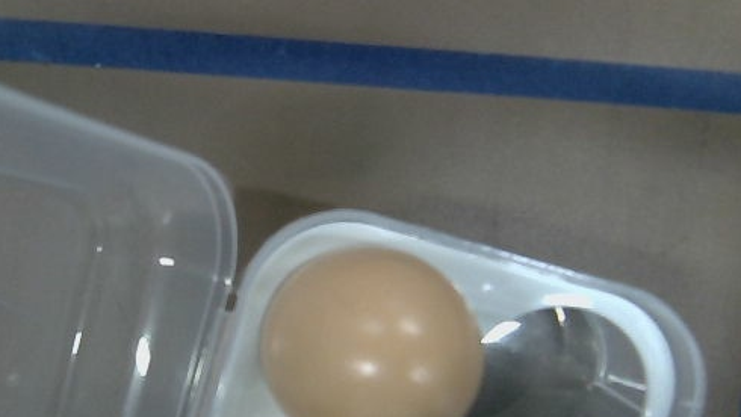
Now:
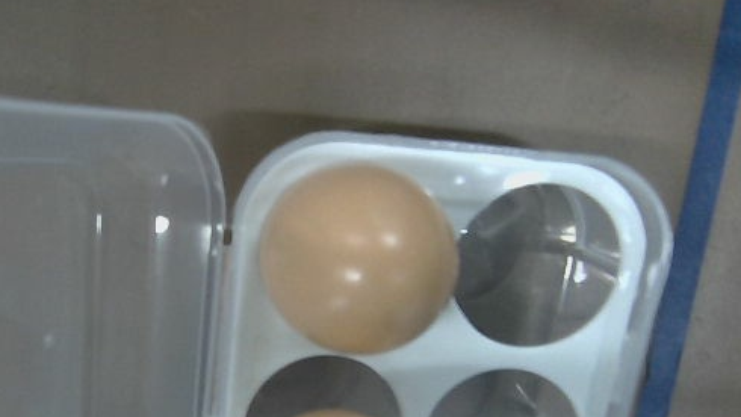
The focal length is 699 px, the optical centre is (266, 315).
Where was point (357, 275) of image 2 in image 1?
moved
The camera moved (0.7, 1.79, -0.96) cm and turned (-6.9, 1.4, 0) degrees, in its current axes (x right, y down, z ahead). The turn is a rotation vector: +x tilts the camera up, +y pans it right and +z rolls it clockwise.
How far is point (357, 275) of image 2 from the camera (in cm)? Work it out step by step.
Same point in image 1: it moved, so can't triangulate
Depth ~ 14.3 cm
